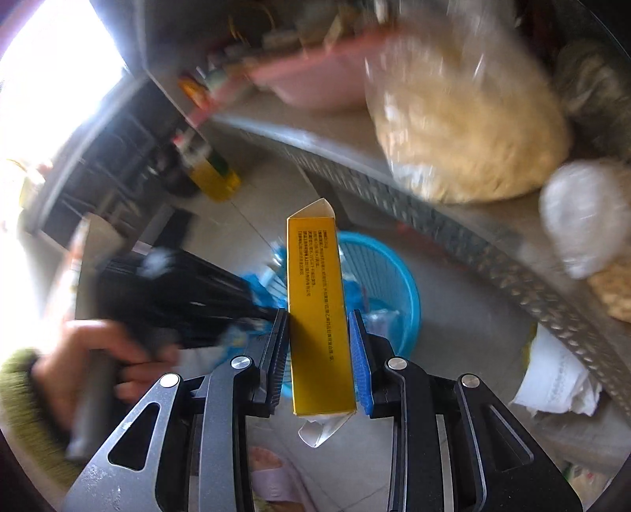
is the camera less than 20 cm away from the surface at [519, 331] no
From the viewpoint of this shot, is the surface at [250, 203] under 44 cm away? no
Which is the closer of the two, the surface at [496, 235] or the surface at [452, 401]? the surface at [452, 401]
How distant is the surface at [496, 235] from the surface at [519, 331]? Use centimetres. approx 40.0 cm
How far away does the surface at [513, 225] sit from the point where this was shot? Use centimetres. Depth: 12.5 cm.
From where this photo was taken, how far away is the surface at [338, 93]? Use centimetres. 23.2 cm or so.
